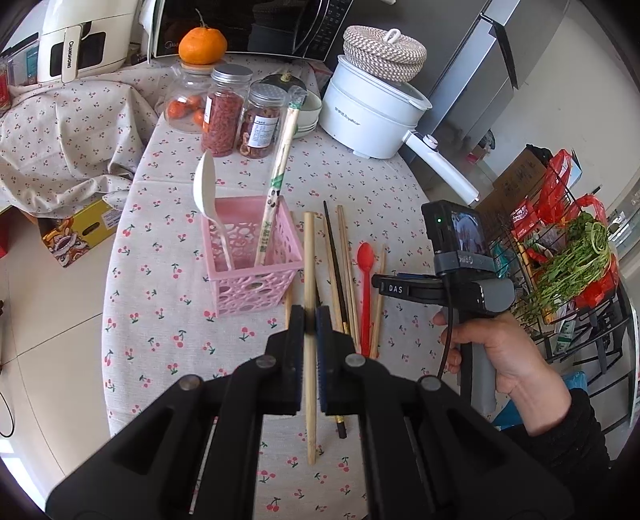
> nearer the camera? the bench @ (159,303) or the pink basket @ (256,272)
The pink basket
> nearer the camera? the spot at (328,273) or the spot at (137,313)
The spot at (137,313)
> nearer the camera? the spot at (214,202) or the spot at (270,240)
The spot at (214,202)
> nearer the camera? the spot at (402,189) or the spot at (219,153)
The spot at (219,153)
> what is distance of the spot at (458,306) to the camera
17.3 cm
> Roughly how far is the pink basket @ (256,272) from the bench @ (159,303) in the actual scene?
13.4 cm
